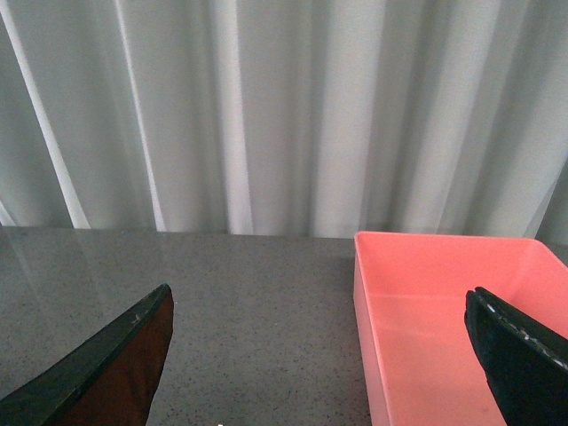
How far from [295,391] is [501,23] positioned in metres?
0.558

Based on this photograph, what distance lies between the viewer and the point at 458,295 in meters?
0.535

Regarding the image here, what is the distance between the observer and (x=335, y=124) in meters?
0.580

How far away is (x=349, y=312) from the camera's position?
508 mm

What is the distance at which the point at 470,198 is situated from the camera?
66.7 cm

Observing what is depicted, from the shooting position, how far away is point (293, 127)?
606 mm

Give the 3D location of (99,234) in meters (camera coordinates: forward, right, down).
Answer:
(0.682, -0.358, 0.034)

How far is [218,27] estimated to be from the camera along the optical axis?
513 mm

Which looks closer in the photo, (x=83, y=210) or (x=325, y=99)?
(x=325, y=99)

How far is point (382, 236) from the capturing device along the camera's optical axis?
19.62 inches

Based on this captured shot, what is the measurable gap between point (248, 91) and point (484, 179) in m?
0.454

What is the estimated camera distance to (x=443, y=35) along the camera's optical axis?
51.5 centimetres

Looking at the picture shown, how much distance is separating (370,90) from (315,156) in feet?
0.479

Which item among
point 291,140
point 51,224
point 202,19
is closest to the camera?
point 202,19

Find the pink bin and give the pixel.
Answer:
[444, 311]

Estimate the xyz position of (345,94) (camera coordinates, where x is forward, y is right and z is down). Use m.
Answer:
(0.551, 0.096, -0.192)

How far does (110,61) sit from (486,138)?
0.638 meters

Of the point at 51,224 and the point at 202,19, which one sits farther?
the point at 51,224
